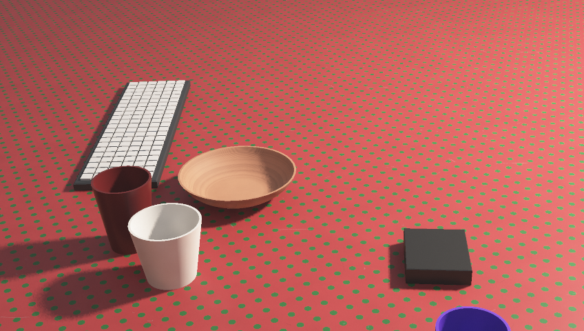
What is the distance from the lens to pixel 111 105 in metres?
1.507

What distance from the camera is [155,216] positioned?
99.2 centimetres

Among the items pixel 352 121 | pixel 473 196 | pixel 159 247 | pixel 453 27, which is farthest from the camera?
pixel 453 27

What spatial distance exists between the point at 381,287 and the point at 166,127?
57.1 centimetres

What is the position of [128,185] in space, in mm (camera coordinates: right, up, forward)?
(-223, -28, 1058)

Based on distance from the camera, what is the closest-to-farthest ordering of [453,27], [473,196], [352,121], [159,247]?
[159,247] < [473,196] < [352,121] < [453,27]

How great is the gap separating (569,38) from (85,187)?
1155 millimetres

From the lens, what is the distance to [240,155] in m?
1.234

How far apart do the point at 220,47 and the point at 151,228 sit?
2.883ft

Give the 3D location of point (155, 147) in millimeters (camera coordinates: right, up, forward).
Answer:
(-228, 29, 1291)

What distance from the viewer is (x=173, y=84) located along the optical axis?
5.086 feet

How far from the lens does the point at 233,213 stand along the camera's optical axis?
112.4 cm

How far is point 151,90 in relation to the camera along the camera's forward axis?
1.524 meters

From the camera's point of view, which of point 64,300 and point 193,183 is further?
point 193,183

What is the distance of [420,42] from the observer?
5.838 feet

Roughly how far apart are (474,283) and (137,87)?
848mm

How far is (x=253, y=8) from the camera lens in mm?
2083

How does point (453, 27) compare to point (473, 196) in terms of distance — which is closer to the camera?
point (473, 196)

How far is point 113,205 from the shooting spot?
992 millimetres

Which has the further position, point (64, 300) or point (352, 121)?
point (352, 121)

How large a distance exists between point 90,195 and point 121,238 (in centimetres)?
19.3

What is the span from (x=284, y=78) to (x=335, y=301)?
0.762 meters

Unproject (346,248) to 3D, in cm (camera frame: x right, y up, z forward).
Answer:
(7.2, -11.0, 103.1)
